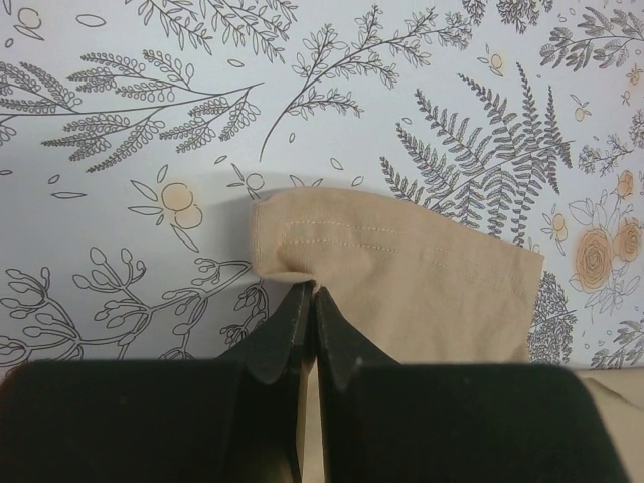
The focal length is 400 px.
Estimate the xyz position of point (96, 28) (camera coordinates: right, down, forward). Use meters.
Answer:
(-0.070, -0.070, 0.126)

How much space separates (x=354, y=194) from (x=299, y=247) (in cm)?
3.2

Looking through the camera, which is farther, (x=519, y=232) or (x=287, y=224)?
(x=519, y=232)

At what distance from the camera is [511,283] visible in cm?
21.3

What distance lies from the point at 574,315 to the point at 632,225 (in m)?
0.082

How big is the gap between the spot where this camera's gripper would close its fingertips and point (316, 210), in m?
0.033

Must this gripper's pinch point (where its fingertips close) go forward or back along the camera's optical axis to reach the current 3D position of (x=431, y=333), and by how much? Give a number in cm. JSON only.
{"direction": "forward", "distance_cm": 4.1}

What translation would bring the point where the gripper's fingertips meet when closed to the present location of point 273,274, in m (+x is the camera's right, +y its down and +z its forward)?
(-0.014, -0.007, -0.001)

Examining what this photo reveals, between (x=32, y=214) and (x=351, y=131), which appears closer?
(x=32, y=214)

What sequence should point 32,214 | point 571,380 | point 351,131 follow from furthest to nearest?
point 351,131 → point 32,214 → point 571,380

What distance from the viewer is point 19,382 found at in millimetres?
33

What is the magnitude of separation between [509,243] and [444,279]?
5.1 cm

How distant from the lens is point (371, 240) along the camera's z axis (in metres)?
0.170

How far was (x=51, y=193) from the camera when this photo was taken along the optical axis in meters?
0.123

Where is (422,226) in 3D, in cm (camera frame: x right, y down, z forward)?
(5.0, -0.8, 18.2)

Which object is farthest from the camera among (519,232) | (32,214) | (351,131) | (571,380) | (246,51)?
(519,232)

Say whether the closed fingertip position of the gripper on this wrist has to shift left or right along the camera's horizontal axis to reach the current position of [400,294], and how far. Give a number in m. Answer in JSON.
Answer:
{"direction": "right", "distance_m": 0.041}

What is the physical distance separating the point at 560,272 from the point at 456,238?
0.091 meters

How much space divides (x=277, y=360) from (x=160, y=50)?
4.53 inches

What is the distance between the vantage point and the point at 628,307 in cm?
26.8

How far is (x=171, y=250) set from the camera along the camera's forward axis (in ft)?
0.459

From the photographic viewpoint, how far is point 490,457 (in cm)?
2.9

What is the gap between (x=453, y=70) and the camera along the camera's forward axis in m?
0.190

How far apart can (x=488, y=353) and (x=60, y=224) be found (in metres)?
0.204

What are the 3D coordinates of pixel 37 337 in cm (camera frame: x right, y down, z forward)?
(-8.8, 2.9, 12.4)

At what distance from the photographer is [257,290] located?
15.4cm

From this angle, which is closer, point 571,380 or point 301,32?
point 571,380
